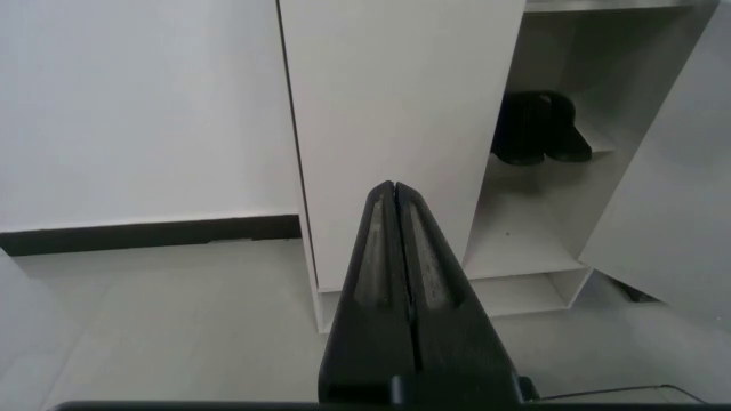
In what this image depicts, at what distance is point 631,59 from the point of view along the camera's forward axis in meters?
0.570

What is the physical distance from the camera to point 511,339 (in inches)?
28.71

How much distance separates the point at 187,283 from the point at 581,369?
83.3 centimetres

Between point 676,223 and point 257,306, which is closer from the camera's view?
point 676,223

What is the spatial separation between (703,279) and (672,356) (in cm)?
23.0

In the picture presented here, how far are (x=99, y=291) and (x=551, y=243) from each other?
3.187 feet

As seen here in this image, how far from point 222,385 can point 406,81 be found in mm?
600

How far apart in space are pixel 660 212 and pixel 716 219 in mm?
66

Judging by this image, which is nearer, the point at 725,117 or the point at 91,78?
the point at 725,117

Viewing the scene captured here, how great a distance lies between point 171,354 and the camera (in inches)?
27.88

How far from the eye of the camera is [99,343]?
0.725m

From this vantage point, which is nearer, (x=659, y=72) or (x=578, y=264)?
(x=659, y=72)

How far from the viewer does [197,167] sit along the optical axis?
800 millimetres

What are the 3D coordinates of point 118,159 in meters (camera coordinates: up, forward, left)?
(0.107, 0.768, 0.515)

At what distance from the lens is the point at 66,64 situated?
64.4 cm

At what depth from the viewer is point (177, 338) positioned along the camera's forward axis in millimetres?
735

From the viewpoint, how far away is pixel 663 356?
2.357ft

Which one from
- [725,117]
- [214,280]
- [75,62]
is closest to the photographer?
[725,117]

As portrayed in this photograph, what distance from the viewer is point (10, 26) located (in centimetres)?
60.1

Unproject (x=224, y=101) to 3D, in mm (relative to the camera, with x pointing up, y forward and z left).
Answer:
(213, 717, 272)

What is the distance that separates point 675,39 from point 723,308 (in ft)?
1.403

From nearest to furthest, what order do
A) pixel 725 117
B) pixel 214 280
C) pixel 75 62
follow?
pixel 725 117
pixel 75 62
pixel 214 280

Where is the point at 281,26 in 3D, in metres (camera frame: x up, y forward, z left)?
(0.195, 0.390, 0.088)
